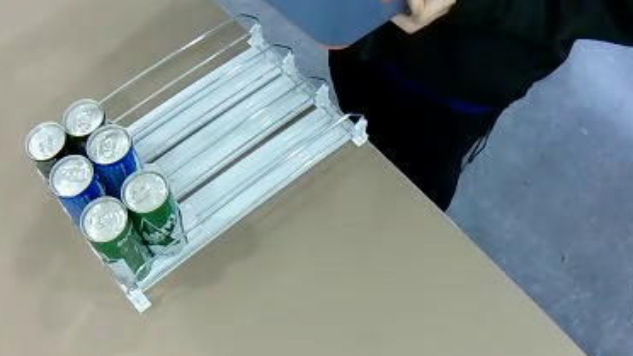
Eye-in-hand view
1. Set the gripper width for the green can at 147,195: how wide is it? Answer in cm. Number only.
5.2
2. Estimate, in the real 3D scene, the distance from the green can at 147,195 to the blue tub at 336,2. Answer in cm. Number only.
27.6
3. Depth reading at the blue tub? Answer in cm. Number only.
53.4
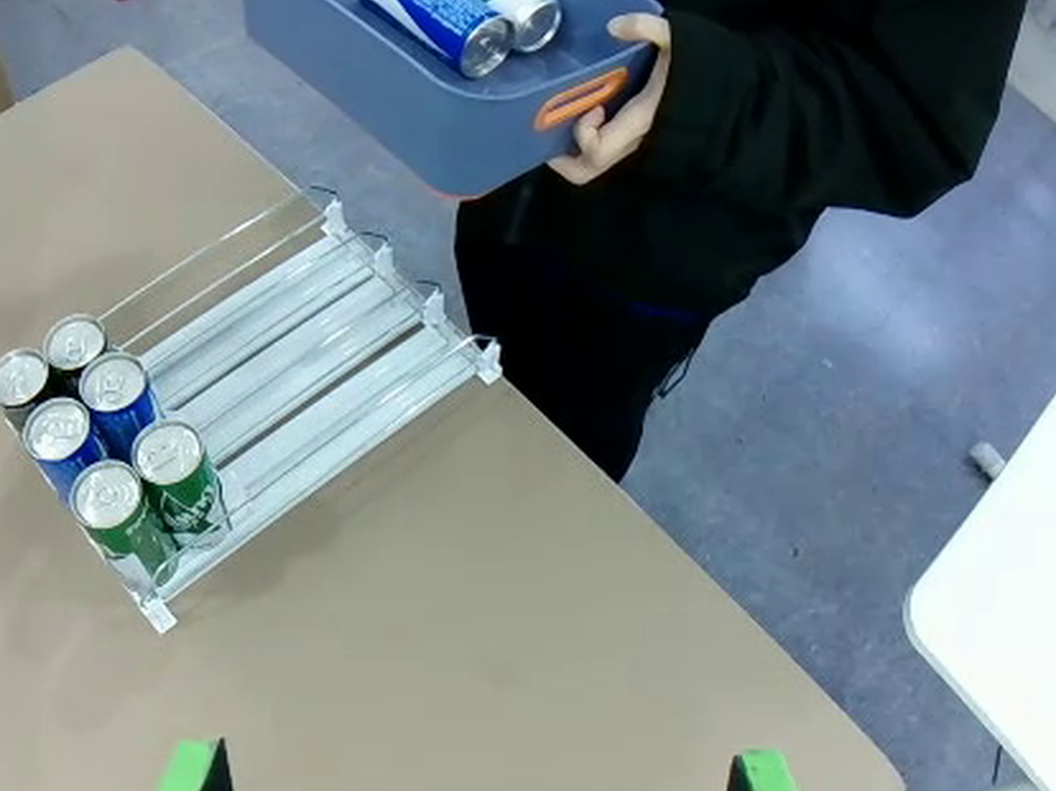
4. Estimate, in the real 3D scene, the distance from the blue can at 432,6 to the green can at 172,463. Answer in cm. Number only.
37.2
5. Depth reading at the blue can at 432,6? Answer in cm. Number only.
57.8
